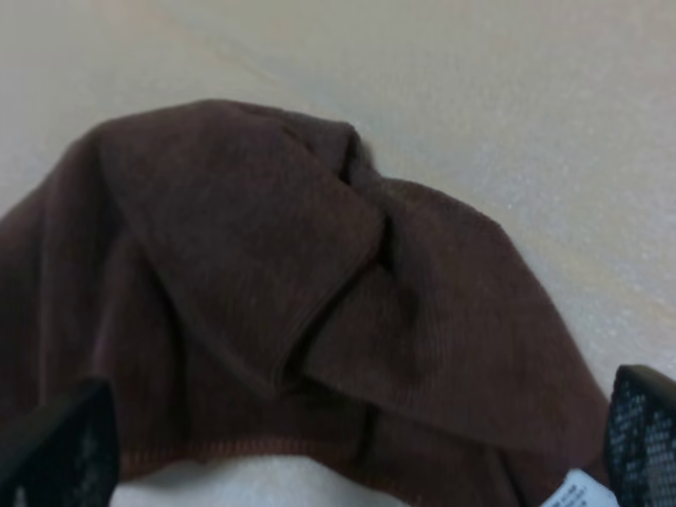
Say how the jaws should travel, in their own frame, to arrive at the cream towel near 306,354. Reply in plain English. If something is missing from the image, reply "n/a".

n/a

